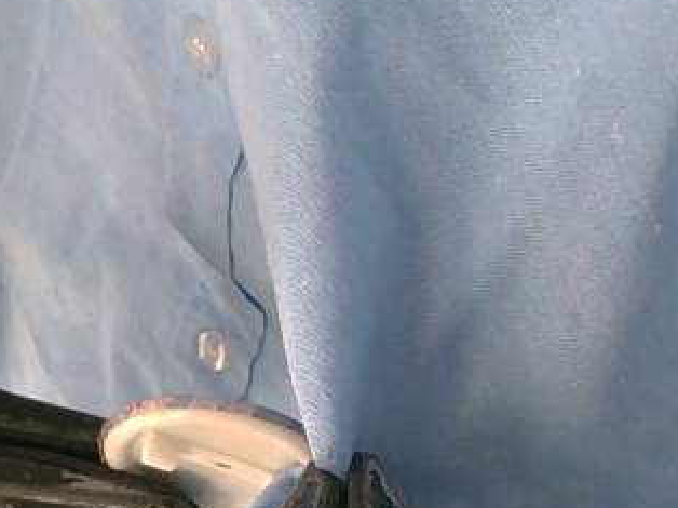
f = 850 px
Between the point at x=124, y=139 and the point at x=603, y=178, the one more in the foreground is the point at x=603, y=178.
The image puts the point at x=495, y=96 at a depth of 13.5 centimeters.
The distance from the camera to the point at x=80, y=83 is 28.6 centimeters.
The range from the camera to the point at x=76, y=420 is 16.1 centimeters.
